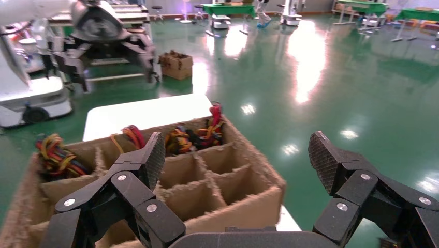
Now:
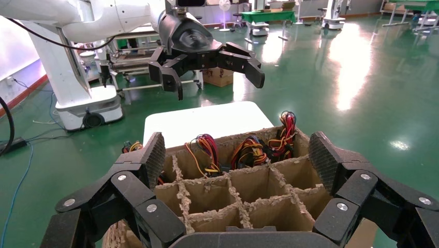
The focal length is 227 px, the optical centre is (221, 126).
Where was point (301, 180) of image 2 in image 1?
[227, 167]
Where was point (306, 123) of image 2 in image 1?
[262, 115]
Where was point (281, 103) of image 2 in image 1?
[240, 95]
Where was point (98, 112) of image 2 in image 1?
[41, 106]
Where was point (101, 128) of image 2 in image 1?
[45, 124]
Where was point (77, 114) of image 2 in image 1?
[15, 109]
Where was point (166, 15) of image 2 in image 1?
[77, 1]
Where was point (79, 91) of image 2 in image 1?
[15, 83]
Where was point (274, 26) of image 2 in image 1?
[235, 19]
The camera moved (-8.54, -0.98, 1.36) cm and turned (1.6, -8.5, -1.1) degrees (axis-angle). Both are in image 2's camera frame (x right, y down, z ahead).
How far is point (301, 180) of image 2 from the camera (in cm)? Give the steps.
Match in image 1: (227, 167)
Lens distortion: small
Corrected for the turn = (227, 167) rotated by (-1.6, 8.5, 1.1) degrees = (260, 175)
Disparity in x = 260 - 301 = -41 px
Pixels from centre = 260 - 221 = 39 px
Depth = (focal length * move right - pixels from centre * move ahead) / disparity = (227 * (-8.54) - 39 * 1.36) / (-41) = (-1938.58 - 53.04) / (-41) = -1991.62 / (-41) = 48.6 cm
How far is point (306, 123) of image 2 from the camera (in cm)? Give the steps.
Match in image 1: (262, 115)
Lens distortion: small
Corrected for the turn = (262, 115) rotated by (-1.6, 8.5, 1.1) degrees = (298, 122)
Disparity in x = 298 - 306 = -8 px, too small to triangulate
Depth by eye ~ 237.9 cm
